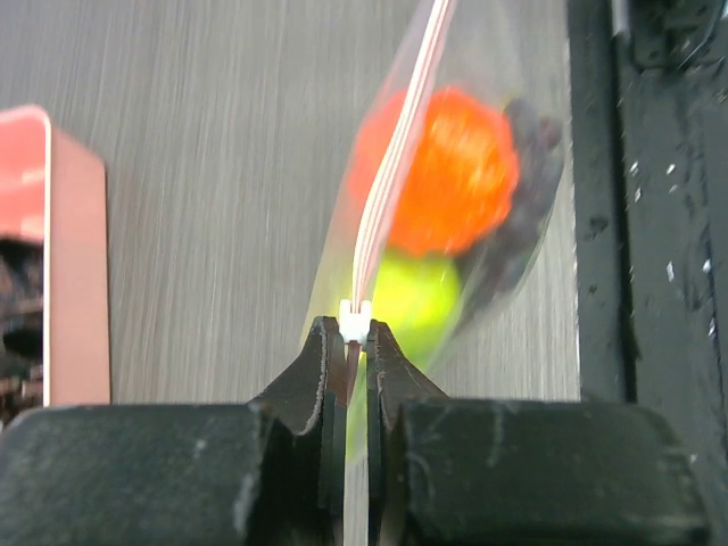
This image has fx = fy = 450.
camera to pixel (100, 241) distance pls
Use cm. It's about 45.3cm away.
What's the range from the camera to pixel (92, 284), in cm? Looks like 43.0cm.
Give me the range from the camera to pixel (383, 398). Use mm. The depth is 81mm.
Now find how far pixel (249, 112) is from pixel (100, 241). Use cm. Approximately 20.2cm.
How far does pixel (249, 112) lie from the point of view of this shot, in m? Looks like 0.463m.
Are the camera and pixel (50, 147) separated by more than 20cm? Yep
